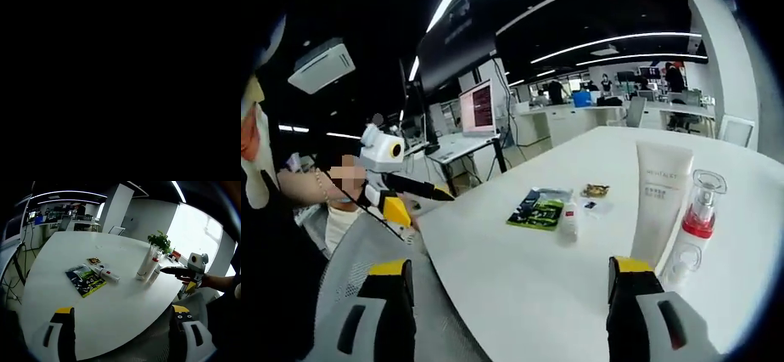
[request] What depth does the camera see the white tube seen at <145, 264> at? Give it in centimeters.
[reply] about 35.6 cm
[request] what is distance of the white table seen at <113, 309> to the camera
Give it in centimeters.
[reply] about 23.2 cm
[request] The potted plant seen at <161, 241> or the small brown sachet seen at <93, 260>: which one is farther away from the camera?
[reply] the potted plant
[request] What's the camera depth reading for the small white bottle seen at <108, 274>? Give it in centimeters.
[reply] about 32.2 cm
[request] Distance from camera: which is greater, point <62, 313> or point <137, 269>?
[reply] point <137, 269>
